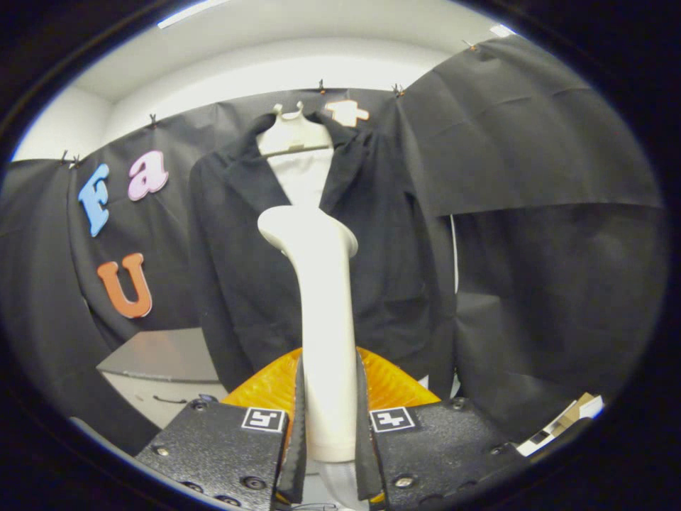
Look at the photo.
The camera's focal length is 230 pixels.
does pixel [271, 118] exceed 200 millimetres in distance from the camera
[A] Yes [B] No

A

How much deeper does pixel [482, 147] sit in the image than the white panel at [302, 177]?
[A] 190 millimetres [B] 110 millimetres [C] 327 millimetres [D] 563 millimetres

A

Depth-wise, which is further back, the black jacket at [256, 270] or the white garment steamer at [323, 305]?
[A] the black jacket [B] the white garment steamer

A

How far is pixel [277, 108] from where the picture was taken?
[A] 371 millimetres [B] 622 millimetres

A

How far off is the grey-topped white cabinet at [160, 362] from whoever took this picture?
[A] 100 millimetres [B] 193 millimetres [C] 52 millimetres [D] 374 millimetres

D

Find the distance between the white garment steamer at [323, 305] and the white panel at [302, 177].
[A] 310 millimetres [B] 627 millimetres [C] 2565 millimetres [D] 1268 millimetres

A

